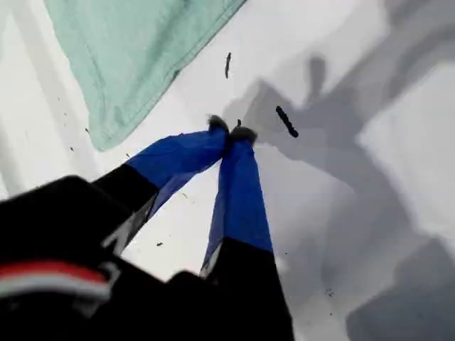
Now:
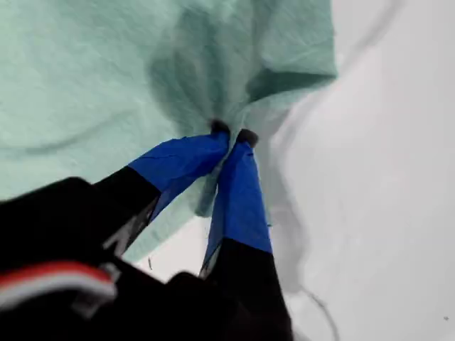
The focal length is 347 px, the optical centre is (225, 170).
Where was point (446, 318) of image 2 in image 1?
out of view
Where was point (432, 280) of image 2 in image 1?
out of view
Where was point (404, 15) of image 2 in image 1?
out of view
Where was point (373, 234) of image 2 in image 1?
out of view
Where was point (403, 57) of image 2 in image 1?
out of view
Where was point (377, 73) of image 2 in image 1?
out of view
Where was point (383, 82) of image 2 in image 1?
out of view
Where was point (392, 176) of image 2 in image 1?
out of view
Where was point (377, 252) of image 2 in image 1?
out of view
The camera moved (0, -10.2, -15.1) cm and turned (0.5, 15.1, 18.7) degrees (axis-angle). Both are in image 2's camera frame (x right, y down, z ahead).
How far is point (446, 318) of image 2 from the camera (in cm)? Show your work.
In image 1: out of view, so can't triangulate
Depth by eye: about 23.3 cm
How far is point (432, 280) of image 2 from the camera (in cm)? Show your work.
In image 1: out of view, so can't triangulate
Depth by eye: about 22.5 cm
